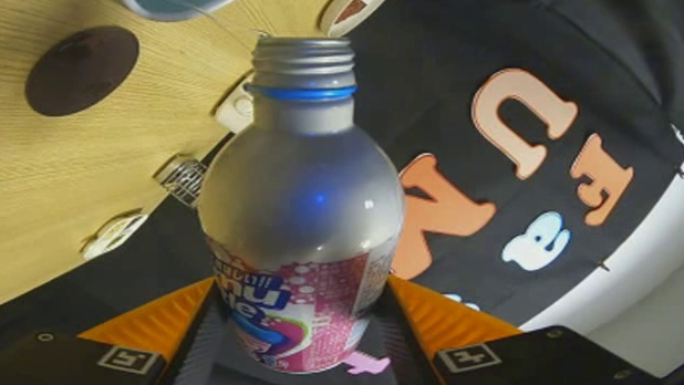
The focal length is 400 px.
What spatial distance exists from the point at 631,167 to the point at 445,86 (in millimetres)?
540

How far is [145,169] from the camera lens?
603 millimetres

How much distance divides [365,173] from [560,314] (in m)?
1.213

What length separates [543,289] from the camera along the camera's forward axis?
77.4 centimetres

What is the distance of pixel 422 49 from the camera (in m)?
0.761

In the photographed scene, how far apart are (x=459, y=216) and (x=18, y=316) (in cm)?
113.1

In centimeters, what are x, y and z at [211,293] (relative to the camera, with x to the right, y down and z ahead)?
(-4.7, 4.5, 13.6)

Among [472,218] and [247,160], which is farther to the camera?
[472,218]

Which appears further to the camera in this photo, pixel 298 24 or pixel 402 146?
pixel 402 146

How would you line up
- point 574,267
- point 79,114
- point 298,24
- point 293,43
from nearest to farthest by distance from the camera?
point 293,43, point 79,114, point 298,24, point 574,267

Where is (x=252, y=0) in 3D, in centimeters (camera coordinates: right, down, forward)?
(-10.6, -28.3, 41.3)

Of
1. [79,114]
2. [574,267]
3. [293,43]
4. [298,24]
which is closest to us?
[293,43]

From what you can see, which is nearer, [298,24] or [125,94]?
[125,94]

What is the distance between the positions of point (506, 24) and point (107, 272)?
44.63 inches

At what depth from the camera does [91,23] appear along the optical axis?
0.238m

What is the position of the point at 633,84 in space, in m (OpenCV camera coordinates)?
(0.739, -0.308, 0.704)

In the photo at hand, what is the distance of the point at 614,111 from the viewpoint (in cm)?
72.6

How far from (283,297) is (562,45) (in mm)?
924

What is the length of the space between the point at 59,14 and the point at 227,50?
30.6 centimetres

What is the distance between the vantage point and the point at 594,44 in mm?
699

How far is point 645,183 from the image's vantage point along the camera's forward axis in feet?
2.446

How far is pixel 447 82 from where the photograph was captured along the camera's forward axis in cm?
76.1

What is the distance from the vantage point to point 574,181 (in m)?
0.748
